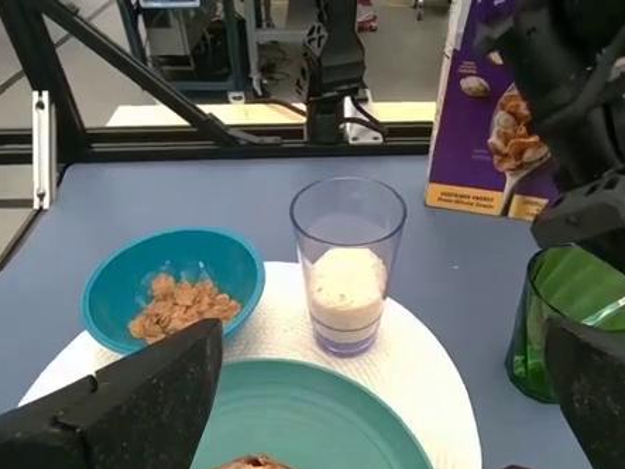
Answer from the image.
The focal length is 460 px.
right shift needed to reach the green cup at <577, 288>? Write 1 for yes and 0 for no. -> 1
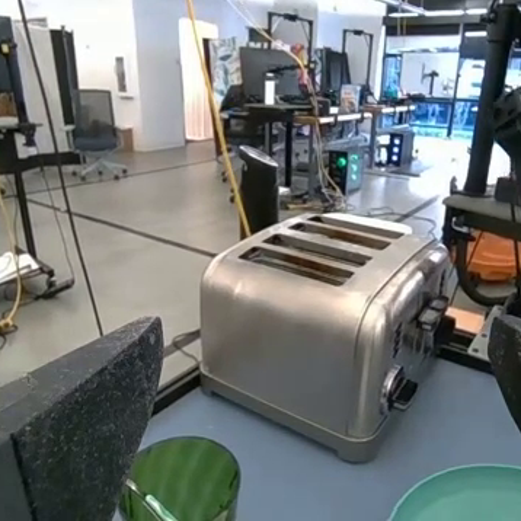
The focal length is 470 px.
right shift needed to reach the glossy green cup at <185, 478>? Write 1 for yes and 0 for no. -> 0
